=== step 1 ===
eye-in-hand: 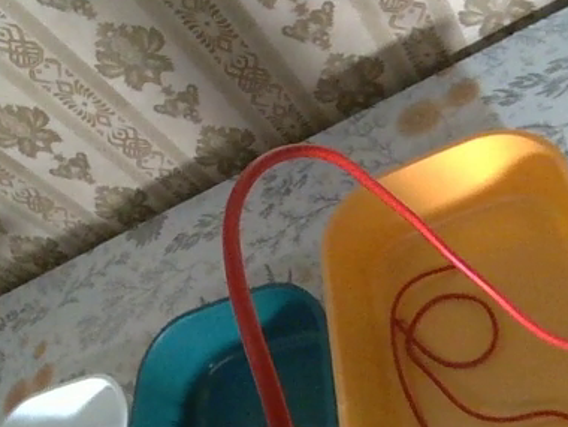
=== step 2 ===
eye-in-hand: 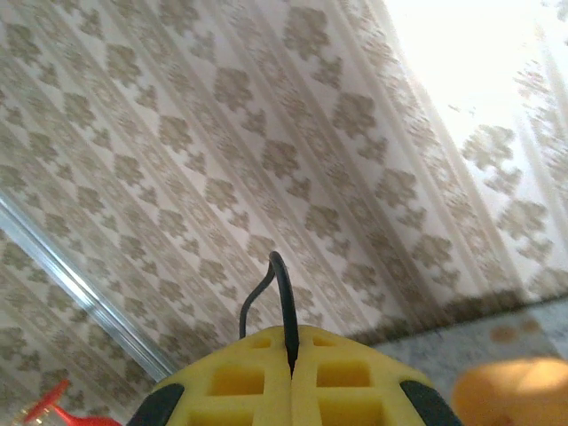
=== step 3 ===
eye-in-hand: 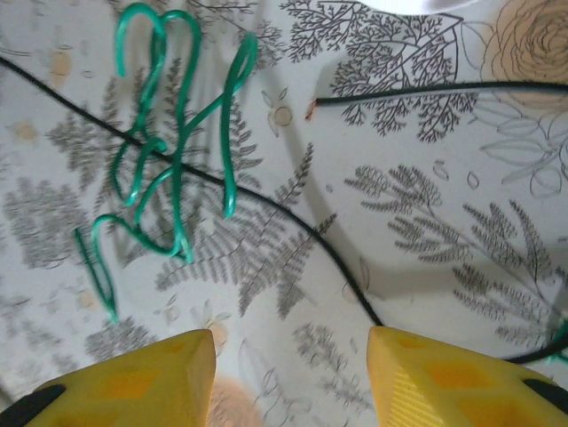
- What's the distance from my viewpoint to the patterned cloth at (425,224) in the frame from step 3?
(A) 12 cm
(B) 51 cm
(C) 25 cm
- (A) 12 cm
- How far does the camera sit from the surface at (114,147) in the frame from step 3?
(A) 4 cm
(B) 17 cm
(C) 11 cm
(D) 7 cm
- (B) 17 cm
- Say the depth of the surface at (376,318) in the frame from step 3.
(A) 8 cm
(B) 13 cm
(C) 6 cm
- (B) 13 cm
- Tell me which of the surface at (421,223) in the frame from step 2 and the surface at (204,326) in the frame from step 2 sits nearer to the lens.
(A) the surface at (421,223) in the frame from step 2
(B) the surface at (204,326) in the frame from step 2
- (A) the surface at (421,223) in the frame from step 2
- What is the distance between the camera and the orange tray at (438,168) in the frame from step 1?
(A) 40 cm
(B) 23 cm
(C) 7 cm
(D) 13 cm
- (A) 40 cm
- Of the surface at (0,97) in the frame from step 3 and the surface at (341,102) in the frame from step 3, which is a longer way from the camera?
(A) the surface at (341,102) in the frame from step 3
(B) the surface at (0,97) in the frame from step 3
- (B) the surface at (0,97) in the frame from step 3
